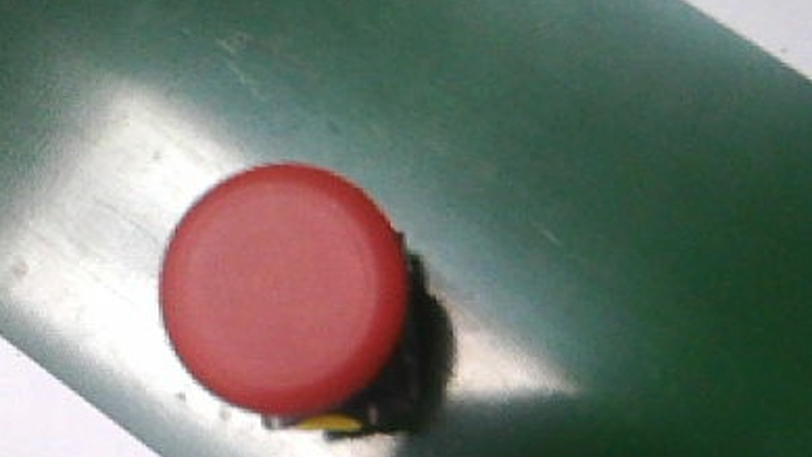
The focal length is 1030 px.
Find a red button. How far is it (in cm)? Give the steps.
Position in the image: (282, 280)
Opposite edges: (283, 165), (283, 416)
Size in the image = 416 - 165 = 251 px
Real size ≈ 3.7 cm
Depth = focal length × real size / size in the image = 1030 × 3.7 / 251 = 15.2 cm
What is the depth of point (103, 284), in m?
0.234
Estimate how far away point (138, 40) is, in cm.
23.8
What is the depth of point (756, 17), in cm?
29.4
